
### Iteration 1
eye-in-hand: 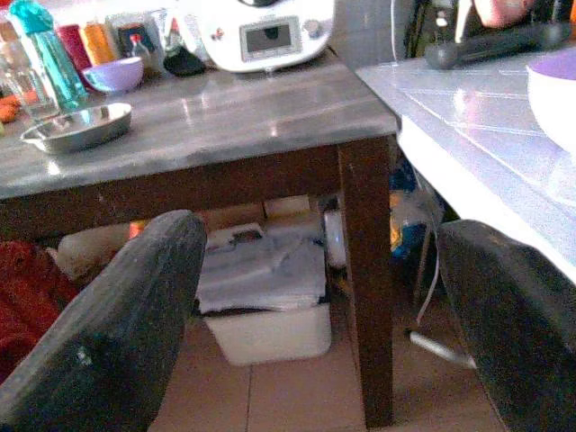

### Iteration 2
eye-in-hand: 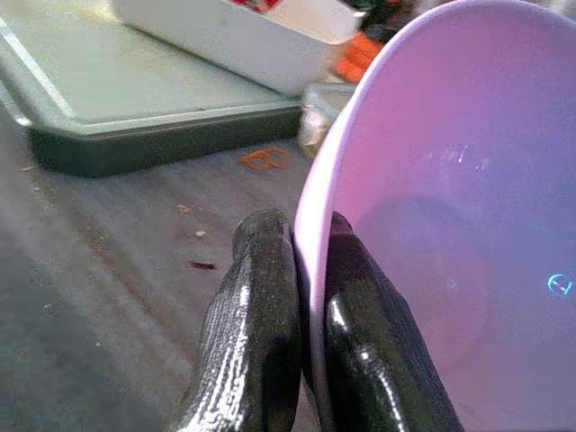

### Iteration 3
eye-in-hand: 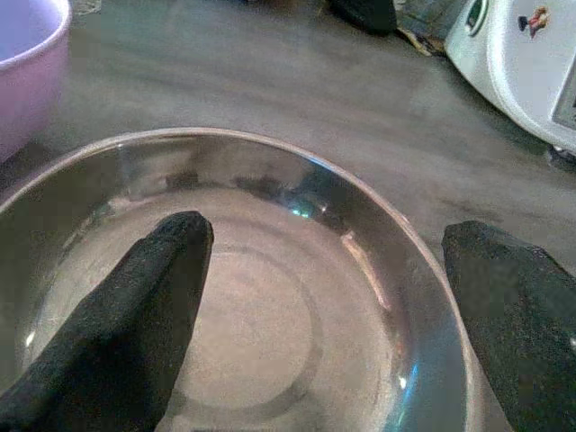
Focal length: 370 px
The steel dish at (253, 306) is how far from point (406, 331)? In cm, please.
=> 6.1 centimetres.
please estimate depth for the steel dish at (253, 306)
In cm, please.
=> 14.6 centimetres.
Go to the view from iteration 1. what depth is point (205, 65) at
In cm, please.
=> 97.0 centimetres.
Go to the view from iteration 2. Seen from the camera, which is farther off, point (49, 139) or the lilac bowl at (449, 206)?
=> Point (49, 139).
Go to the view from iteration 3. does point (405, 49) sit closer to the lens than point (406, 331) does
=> No.
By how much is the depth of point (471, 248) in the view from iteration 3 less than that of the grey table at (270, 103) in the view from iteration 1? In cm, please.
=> 47.7 centimetres.
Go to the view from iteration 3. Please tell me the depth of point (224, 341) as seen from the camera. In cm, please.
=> 13.3 centimetres.
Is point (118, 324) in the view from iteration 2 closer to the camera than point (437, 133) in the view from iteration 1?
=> Yes.
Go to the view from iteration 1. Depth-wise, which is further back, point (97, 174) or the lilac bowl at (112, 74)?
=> The lilac bowl at (112, 74).
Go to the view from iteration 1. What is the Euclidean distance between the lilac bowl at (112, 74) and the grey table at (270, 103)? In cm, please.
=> 51.0 centimetres.
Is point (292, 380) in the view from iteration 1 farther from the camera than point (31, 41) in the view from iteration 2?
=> Yes.
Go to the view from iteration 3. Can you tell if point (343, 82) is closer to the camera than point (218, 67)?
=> No.
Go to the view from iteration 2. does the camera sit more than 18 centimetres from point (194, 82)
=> Yes.
